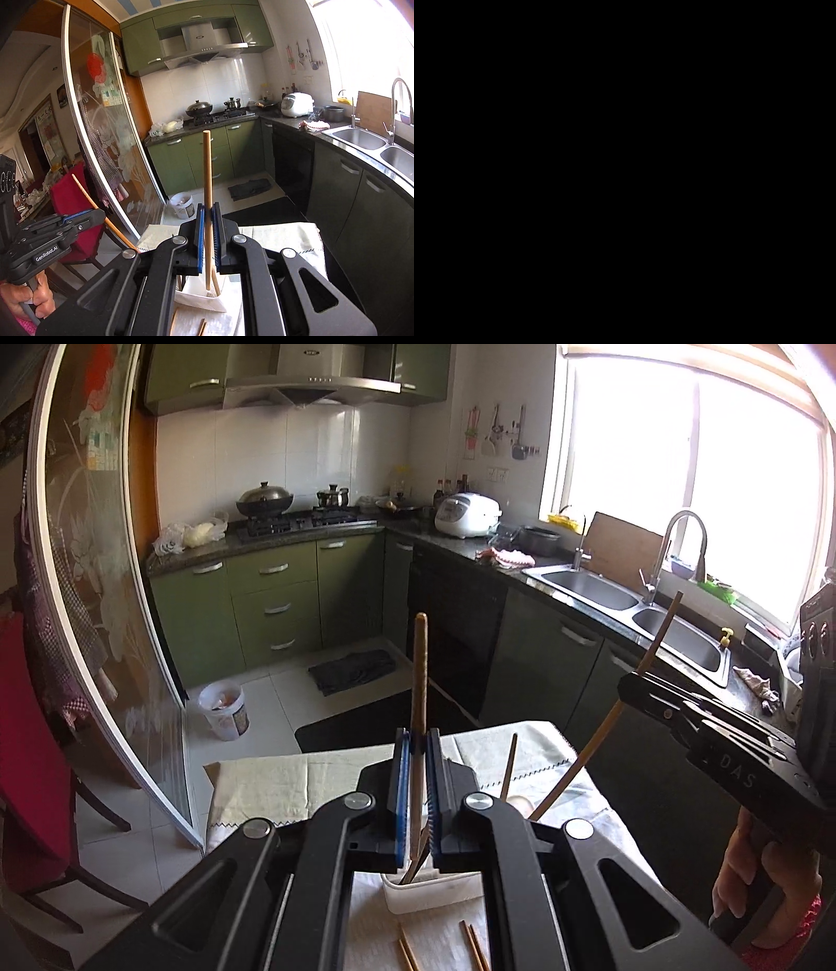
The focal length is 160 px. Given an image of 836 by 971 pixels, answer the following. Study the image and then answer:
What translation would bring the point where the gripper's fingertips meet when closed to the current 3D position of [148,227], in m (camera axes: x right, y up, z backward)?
(-0.227, -0.189, -0.449)

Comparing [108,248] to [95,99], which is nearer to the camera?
[95,99]

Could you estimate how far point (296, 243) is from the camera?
1.180 feet

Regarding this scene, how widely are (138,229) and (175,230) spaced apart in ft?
2.343

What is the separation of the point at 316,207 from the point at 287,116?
0.842 metres

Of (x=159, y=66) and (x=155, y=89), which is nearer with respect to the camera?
(x=159, y=66)

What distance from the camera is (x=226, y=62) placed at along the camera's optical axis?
1.764m

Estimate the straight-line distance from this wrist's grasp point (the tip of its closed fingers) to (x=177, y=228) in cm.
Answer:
46.1

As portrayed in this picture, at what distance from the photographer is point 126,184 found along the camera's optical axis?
3.604 feet

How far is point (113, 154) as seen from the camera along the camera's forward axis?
3.256 ft

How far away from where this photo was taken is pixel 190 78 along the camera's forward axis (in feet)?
6.002

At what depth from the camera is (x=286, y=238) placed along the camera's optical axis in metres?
0.385

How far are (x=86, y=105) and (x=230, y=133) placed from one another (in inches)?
53.39

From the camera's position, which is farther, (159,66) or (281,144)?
(159,66)

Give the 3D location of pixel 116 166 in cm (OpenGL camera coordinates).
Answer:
(-63.3, 2.5, -101.5)

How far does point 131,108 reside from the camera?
4.846 ft

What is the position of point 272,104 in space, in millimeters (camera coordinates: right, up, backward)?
(769, 759, -1598)

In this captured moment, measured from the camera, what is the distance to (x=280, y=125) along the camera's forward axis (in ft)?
3.835

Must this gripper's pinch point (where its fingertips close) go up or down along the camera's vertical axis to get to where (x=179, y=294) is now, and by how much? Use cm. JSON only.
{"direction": "down", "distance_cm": 16.8}

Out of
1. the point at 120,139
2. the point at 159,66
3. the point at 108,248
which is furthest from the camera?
the point at 159,66

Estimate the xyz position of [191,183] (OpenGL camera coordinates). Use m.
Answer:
(-0.166, -0.148, -1.892)

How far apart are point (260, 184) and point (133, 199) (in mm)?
1363

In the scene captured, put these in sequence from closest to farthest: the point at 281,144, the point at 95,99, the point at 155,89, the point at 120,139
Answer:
the point at 95,99 → the point at 120,139 → the point at 281,144 → the point at 155,89

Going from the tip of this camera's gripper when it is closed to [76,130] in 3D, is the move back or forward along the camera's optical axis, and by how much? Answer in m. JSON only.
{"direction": "forward", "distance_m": 0.504}

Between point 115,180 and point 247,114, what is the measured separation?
57.62 inches

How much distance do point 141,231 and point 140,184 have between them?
43.4 cm

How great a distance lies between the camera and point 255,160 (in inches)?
71.64
